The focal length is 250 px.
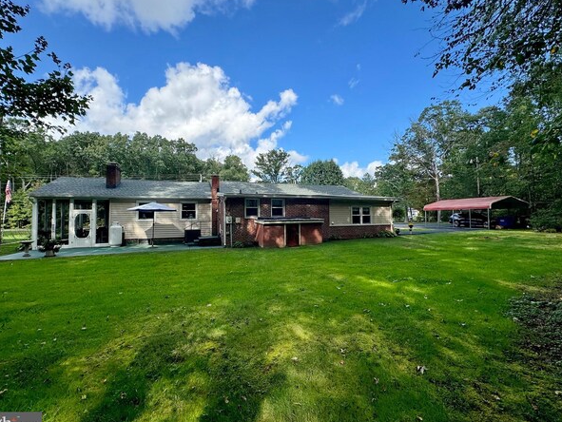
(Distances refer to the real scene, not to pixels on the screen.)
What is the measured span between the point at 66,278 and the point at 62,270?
1484 millimetres

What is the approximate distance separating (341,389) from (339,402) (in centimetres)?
20

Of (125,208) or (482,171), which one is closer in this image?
(125,208)

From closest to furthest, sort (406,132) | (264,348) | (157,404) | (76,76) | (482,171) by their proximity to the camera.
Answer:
(157,404), (264,348), (76,76), (482,171), (406,132)

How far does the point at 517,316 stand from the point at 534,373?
6.67 feet

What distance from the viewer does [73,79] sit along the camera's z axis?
460 centimetres

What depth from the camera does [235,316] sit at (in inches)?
178

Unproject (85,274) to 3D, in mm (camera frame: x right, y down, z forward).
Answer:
(-6300, 2028, 7799)

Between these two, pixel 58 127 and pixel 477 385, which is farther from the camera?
pixel 58 127

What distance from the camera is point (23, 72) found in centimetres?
396

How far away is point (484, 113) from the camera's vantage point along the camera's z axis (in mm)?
32803

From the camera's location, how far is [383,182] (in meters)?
42.1

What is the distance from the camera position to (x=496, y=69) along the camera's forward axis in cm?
446

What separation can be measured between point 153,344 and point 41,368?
124 centimetres

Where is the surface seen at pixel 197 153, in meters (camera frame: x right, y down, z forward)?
(-18.26, -12.45, 53.31)

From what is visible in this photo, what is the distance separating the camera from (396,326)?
4176 mm

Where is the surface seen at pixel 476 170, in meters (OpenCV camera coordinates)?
(21.76, -4.52, 28.73)

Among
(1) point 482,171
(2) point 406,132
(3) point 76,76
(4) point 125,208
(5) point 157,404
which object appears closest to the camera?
(5) point 157,404

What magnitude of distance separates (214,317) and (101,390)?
1.98 m

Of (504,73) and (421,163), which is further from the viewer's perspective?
(421,163)

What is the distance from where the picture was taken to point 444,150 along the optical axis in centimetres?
3550

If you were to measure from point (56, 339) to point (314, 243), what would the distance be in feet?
40.3

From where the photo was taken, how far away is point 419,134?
1434 inches
